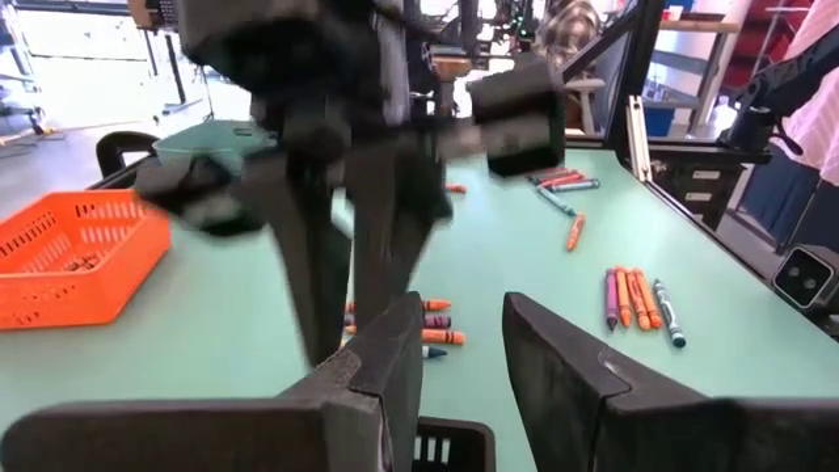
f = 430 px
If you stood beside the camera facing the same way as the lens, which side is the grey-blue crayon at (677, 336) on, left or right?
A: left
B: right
B
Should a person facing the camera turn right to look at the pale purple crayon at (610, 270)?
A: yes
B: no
B
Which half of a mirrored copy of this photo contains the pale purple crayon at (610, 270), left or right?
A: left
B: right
A
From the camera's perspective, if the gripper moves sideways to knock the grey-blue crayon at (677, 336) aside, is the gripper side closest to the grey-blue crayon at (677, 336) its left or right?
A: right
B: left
A
